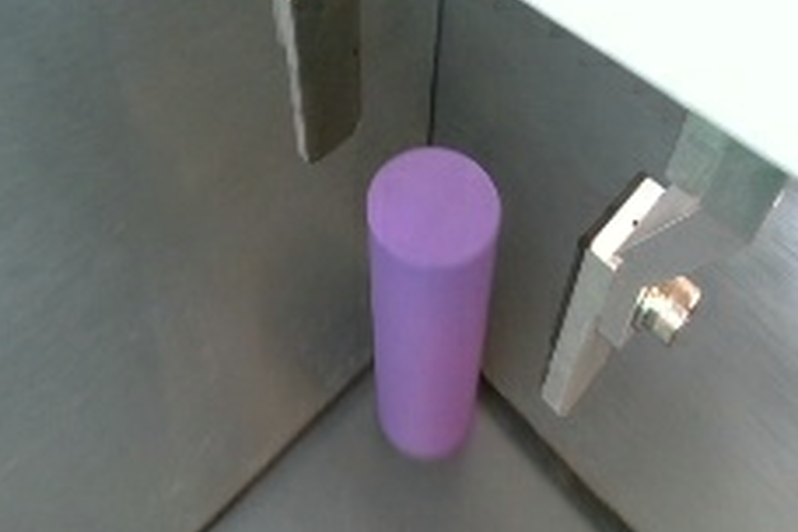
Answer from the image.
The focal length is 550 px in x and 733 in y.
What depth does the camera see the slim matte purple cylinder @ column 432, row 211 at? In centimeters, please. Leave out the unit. 20.2
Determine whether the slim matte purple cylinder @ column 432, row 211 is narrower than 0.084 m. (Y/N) Y
